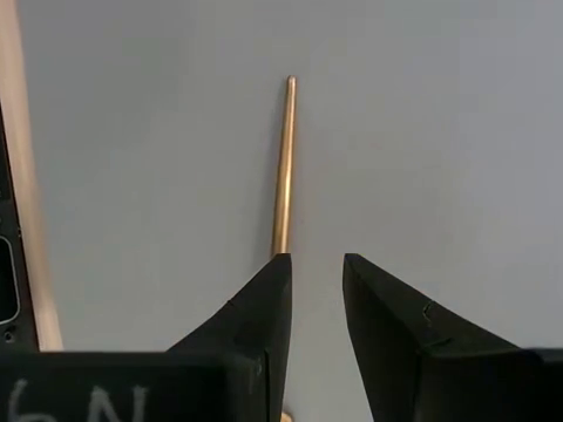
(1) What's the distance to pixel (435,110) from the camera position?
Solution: about 17.8 cm
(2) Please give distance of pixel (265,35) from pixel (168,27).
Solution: about 5.2 cm
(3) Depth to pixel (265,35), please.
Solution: about 19.0 cm
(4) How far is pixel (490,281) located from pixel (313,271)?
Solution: about 8.2 cm
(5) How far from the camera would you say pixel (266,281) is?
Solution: about 8.7 cm
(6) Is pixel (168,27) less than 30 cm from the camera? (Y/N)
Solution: Y
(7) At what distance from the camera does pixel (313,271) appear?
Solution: about 18.5 cm
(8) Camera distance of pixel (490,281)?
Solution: about 17.4 cm
